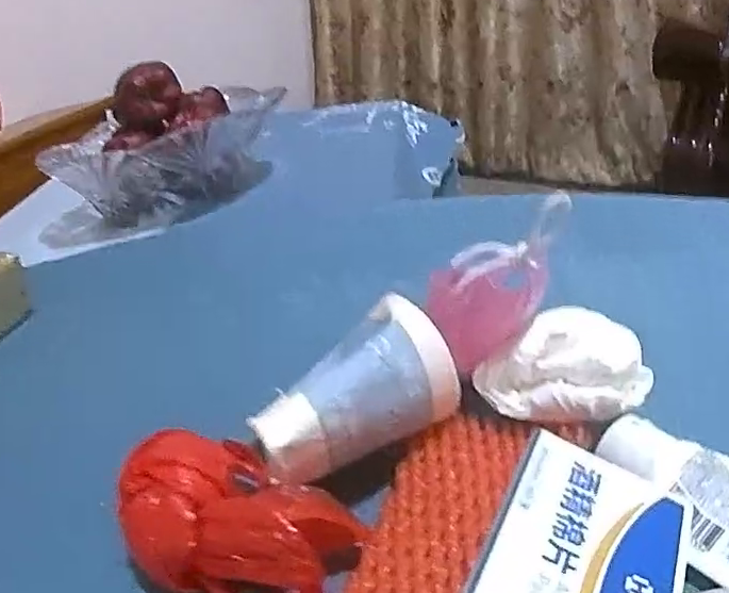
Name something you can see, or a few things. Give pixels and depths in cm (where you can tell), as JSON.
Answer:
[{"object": "glass fruit bowl", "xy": [166, 162]}, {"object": "paper cup", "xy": [368, 396], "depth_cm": 21.4}, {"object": "pink bag", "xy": [485, 300], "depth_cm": 23.2}, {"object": "red plastic bag", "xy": [219, 524], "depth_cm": 19.3}]

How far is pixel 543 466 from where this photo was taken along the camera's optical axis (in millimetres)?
172

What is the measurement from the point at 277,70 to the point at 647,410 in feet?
7.80

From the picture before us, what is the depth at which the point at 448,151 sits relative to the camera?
0.99 m

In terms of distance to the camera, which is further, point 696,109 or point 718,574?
point 696,109

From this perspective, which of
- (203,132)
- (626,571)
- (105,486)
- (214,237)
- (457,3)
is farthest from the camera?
(457,3)

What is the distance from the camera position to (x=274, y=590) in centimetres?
18.8

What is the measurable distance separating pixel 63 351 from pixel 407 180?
460 mm

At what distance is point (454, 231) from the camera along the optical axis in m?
0.44

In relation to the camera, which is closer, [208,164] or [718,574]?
[718,574]

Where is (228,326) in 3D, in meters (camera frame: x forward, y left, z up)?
(0.386, 0.081, -0.015)

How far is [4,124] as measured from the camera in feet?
4.97

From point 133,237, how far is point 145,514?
1.331 feet

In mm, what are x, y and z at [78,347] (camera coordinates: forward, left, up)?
(404, 190, -25)

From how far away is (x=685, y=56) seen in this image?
109.7 cm

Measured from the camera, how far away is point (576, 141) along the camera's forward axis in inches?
83.95

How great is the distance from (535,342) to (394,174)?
0.45 metres

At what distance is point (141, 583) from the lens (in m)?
0.22
